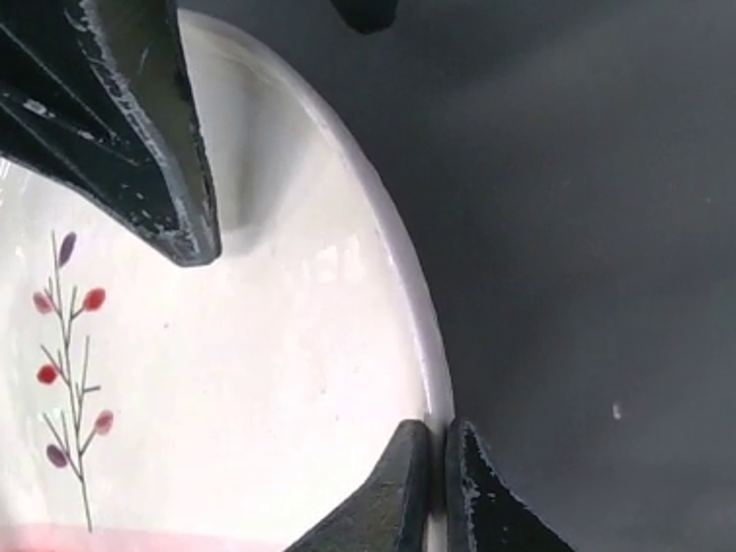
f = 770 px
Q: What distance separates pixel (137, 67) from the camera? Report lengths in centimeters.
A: 11.9
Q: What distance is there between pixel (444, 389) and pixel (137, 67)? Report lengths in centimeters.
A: 7.5
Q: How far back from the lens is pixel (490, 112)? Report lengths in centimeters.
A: 22.4
